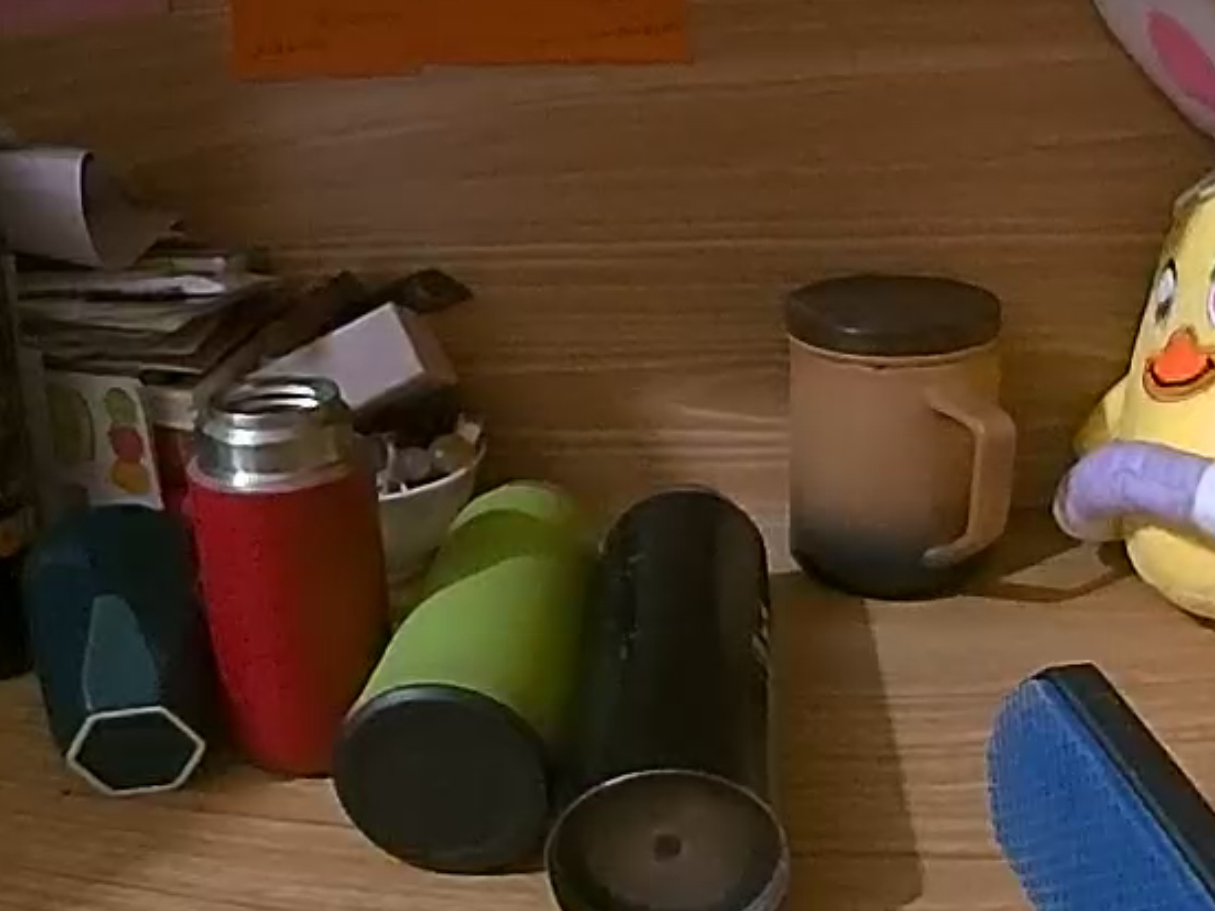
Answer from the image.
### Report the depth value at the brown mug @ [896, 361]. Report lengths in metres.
0.491 metres.

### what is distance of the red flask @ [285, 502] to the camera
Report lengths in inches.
16.3 inches.

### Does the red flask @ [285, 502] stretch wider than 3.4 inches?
No.

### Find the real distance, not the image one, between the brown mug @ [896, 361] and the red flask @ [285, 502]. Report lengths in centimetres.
23.8 centimetres.

